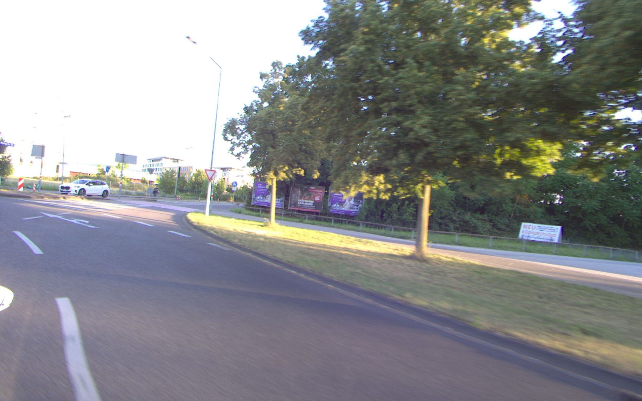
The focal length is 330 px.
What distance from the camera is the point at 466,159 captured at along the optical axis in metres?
9.08

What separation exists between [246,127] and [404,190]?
906 centimetres

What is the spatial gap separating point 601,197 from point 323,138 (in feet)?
124

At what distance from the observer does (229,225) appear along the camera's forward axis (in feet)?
55.7

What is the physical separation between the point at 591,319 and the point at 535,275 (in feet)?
18.3

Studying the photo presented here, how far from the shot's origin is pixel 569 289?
9.94 m

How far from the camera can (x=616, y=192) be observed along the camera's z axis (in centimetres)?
3524

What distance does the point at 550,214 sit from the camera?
37.8 meters

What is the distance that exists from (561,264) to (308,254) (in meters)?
13.9

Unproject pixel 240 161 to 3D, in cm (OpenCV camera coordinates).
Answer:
(-480, -270, 1924)

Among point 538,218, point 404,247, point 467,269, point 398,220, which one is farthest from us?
point 538,218

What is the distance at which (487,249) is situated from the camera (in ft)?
67.0

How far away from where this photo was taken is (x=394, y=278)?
788cm

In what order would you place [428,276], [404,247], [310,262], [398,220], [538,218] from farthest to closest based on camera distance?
1. [538,218]
2. [398,220]
3. [404,247]
4. [428,276]
5. [310,262]

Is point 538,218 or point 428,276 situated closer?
point 428,276

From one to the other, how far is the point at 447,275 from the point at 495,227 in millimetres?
25416

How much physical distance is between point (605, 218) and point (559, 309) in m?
36.2

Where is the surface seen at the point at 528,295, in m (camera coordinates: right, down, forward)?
(5.25, 2.12, 8.42)

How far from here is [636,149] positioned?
823cm

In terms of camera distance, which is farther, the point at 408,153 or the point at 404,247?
the point at 404,247

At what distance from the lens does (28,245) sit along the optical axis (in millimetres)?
6726

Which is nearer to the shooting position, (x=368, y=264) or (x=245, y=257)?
(x=245, y=257)

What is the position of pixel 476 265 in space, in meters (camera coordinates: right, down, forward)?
(5.96, 2.10, 12.75)
